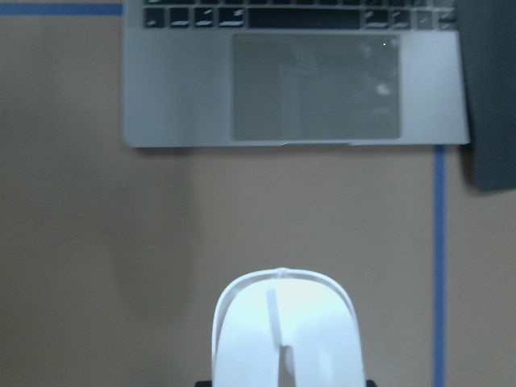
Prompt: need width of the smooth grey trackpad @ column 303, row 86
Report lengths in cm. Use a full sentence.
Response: The smooth grey trackpad @ column 303, row 86 measures 8.5 cm across.

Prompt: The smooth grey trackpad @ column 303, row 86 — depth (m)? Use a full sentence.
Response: The camera is separated from the smooth grey trackpad @ column 303, row 86 by 0.301 m.

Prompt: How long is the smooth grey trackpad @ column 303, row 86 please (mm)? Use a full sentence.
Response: The actual length of the smooth grey trackpad @ column 303, row 86 is close to 134 mm.

